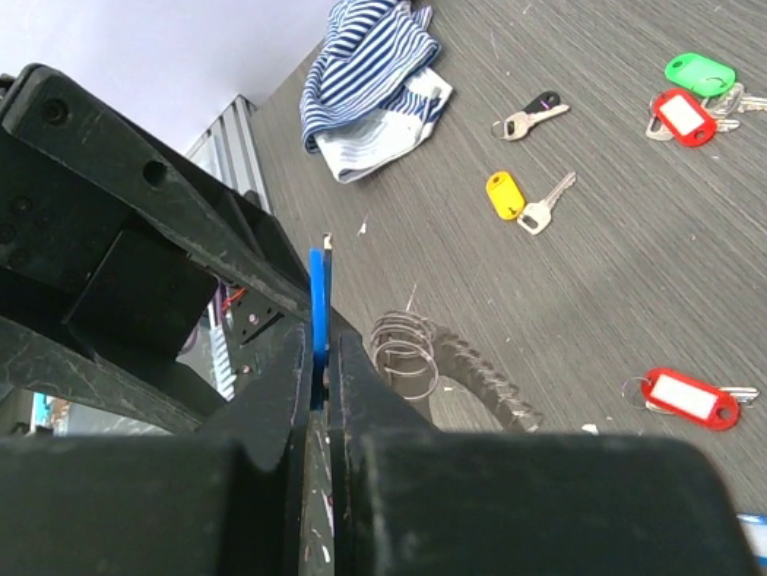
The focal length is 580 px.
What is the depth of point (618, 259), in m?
0.371
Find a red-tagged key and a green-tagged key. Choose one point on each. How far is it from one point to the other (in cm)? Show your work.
Red-tagged key: pixel (700, 402), depth ~ 30.6 cm
Green-tagged key: pixel (694, 72), depth ~ 37.7 cm
Difference across the image ~ 20.7 cm
Depth difference = 37.7 - 30.6 = 7.1 cm
Straight-line distance = sqrt(difference across the image**2 + depth difference**2) = sqrt(20.7**2 + 7.1**2) = 21.9 cm
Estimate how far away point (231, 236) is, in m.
0.179
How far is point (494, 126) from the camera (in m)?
0.483
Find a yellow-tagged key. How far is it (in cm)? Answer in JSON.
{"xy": [503, 190], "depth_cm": 45.0}
